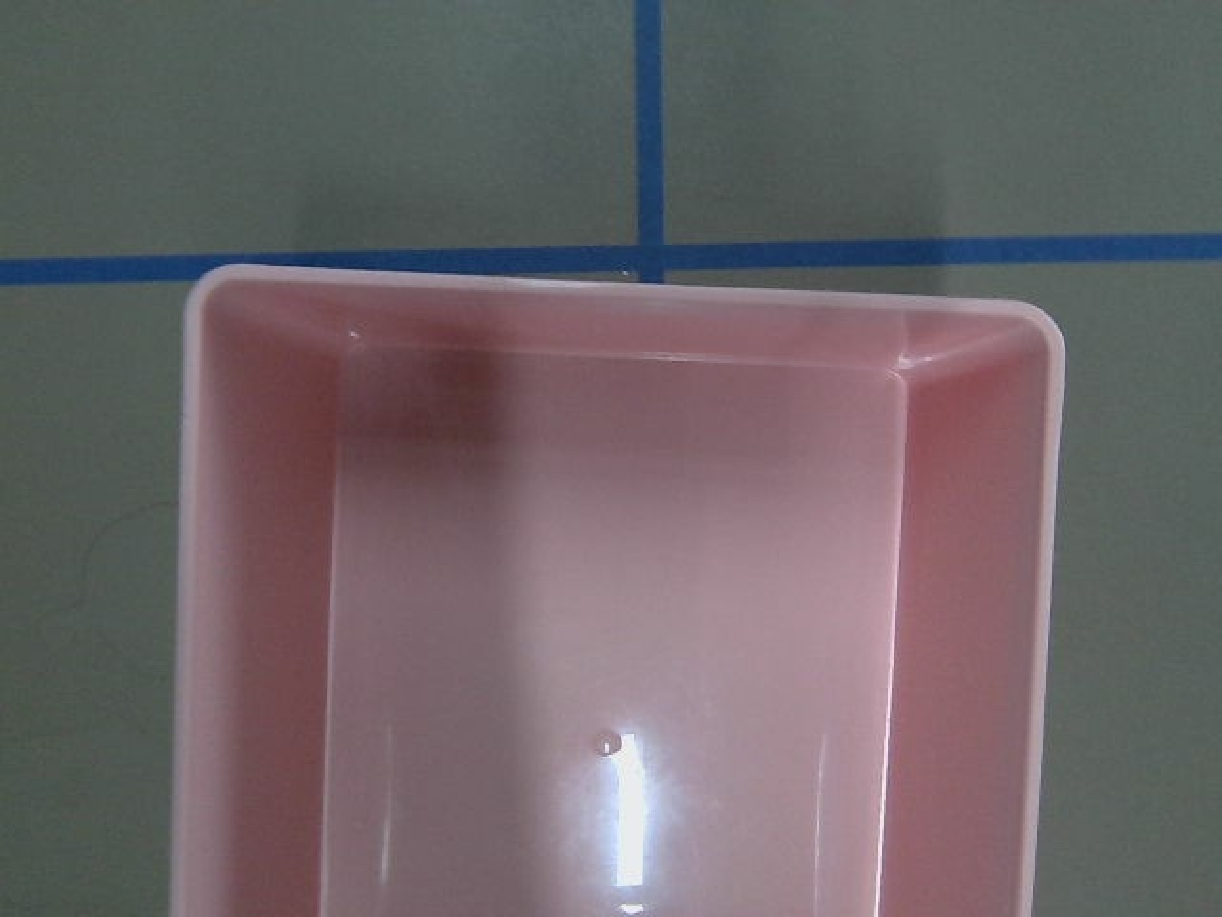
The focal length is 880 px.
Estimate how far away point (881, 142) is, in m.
0.343
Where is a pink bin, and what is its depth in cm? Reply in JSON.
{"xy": [608, 600], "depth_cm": 34.7}
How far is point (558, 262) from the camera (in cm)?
34.8
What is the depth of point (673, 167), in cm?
34.5
